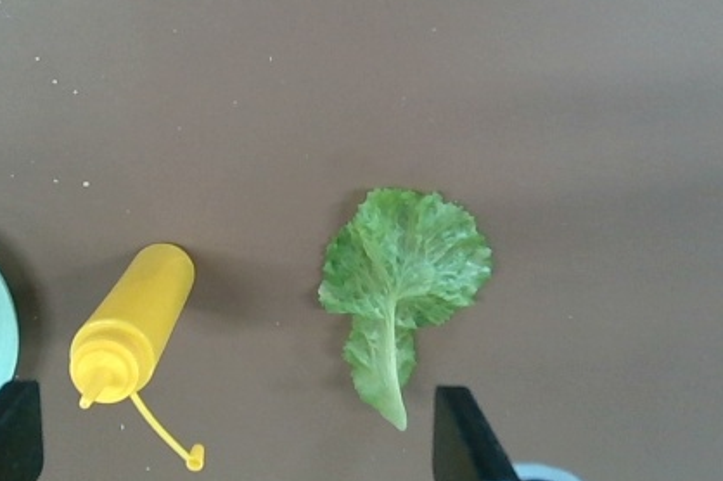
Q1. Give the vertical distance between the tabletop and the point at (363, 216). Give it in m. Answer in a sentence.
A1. Relative to the tabletop, the height of the point at (363, 216) is 0.015 metres.

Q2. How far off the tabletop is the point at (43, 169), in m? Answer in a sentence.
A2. Measured up from the tabletop, the point at (43, 169) is at 0.000 metres.

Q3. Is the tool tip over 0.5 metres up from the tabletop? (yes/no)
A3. no

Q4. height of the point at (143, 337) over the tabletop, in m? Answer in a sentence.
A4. The point at (143, 337) is 0.141 metres above the tabletop.

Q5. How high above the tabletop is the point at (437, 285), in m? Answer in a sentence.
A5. Relative to the tabletop, the height of the point at (437, 285) is 0.017 metres.

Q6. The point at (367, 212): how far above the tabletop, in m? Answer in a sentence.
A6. The point at (367, 212) is 0.015 metres above the tabletop.

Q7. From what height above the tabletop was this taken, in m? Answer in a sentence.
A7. The camera is 0.466 metres above the tabletop.

